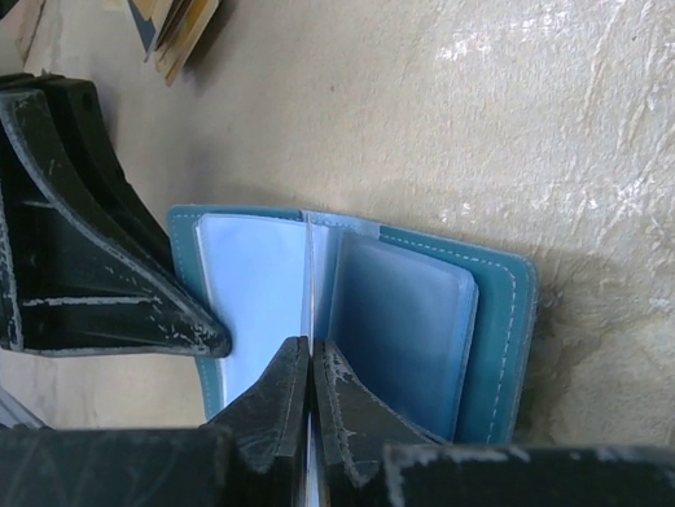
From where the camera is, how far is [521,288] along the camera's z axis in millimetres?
119

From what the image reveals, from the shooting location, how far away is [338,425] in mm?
85

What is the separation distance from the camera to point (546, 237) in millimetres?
138

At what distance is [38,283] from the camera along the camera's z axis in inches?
8.02

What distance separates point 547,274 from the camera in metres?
0.14

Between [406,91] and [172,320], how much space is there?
4.68 inches

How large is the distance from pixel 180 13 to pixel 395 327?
0.549 feet

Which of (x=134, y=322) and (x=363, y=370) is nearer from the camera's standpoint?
(x=363, y=370)

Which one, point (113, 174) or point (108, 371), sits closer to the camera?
point (113, 174)

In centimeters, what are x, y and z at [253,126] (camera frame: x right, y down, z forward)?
(-3.5, -5.2, 23.1)

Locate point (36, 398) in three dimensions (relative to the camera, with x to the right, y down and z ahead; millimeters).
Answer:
(-285, 138, 521)

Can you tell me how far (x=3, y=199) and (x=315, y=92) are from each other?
112 millimetres

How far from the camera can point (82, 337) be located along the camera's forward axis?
0.21 m

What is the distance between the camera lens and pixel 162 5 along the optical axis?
0.755 feet

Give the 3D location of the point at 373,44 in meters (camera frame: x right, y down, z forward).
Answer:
(0.011, -0.066, 0.178)

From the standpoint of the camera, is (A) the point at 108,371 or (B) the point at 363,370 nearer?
(B) the point at 363,370

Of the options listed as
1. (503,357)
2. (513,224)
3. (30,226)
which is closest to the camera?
(503,357)

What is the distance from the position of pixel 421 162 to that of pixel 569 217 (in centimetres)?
4.7

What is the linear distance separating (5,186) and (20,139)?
1.8 cm

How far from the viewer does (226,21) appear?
0.24 metres

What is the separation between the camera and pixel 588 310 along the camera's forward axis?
0.13 metres

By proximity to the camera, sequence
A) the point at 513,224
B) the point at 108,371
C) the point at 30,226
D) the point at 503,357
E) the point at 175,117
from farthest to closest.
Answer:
the point at 108,371
the point at 175,117
the point at 30,226
the point at 513,224
the point at 503,357

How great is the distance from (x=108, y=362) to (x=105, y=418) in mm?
40
